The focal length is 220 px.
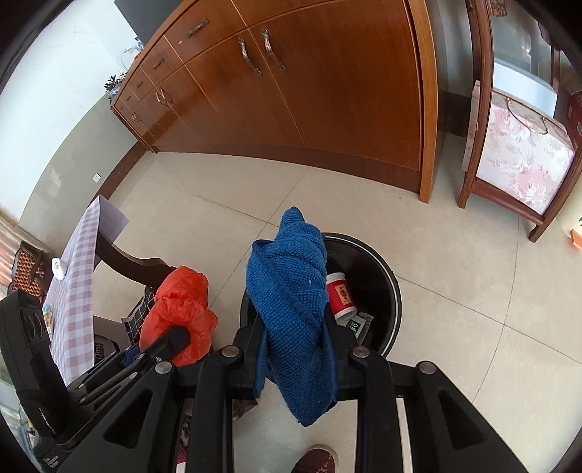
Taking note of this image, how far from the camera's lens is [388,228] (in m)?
0.579

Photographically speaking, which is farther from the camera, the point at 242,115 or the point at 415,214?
the point at 242,115

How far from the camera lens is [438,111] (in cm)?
32.4

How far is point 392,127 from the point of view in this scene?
0.436m

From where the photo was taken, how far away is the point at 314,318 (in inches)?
3.87

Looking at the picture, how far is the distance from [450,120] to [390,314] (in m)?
0.839

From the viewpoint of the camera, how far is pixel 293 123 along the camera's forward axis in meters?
0.625

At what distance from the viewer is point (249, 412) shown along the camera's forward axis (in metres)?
0.467

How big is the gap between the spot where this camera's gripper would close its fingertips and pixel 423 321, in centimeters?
45.0

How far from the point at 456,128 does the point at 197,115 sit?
3.702 ft

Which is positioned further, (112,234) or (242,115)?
(242,115)

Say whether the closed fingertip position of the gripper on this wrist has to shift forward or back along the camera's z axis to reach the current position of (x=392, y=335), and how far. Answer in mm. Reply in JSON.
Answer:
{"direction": "forward", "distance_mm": 118}

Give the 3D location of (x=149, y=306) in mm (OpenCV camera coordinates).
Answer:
(-457, 180, 589)

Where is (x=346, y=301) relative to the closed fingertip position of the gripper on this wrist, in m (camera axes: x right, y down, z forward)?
(0.095, 0.057, 0.262)

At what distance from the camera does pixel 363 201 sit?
0.648 meters

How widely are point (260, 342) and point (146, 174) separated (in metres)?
2.150

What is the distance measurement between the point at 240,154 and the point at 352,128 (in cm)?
64.9

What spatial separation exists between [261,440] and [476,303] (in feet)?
2.101

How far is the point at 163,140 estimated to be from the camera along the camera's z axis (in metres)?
1.369

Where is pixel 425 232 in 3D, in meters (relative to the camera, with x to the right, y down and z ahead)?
(0.359, -0.048, 0.531)

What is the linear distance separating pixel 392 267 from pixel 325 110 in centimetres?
44.8

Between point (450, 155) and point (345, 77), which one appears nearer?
point (345, 77)

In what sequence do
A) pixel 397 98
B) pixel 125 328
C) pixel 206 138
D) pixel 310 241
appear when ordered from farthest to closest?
pixel 206 138, pixel 125 328, pixel 397 98, pixel 310 241

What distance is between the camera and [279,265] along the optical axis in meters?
0.115

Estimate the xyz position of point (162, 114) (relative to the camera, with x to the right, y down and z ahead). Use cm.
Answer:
(-76.8, -80.3, 96.7)

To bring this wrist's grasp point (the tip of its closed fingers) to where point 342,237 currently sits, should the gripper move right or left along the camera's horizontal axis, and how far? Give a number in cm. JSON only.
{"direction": "right", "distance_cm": 7.5}

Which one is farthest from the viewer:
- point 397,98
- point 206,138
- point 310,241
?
point 206,138
